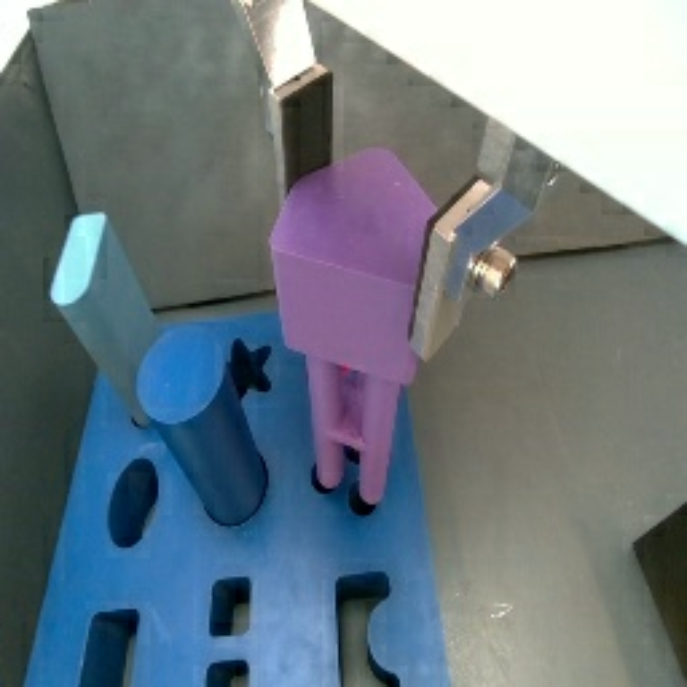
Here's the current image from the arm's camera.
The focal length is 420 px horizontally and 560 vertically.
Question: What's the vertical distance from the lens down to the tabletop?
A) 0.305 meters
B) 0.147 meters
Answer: A)

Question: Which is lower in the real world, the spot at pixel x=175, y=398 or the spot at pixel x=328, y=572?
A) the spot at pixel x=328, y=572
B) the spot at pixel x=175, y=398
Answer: A)

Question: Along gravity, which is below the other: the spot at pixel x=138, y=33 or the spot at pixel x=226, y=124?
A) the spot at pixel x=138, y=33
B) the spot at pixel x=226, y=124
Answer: B)

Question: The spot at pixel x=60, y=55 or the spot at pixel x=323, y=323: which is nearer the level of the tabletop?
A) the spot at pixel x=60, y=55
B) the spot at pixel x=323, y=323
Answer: A)

